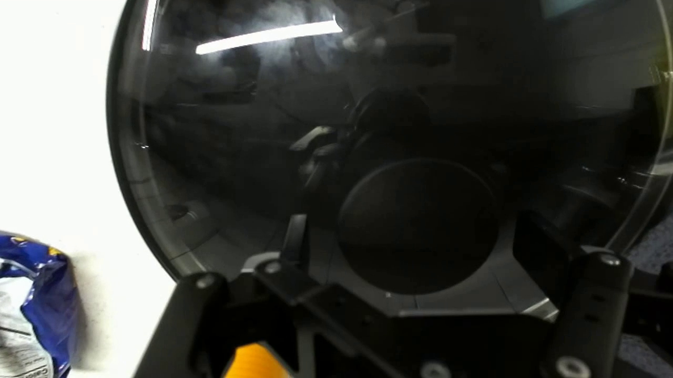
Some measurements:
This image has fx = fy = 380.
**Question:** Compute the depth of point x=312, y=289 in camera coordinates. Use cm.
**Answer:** 9.7 centimeters

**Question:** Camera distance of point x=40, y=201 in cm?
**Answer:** 27.3 centimeters

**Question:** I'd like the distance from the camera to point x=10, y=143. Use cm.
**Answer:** 25.3 centimeters

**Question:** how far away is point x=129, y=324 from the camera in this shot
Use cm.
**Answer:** 32.3 centimeters

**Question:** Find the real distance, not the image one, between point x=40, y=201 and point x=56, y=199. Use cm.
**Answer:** 1.2 centimeters

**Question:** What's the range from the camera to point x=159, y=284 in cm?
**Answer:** 30.4 centimeters

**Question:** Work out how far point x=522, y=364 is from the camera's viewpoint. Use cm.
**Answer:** 7.8 centimeters

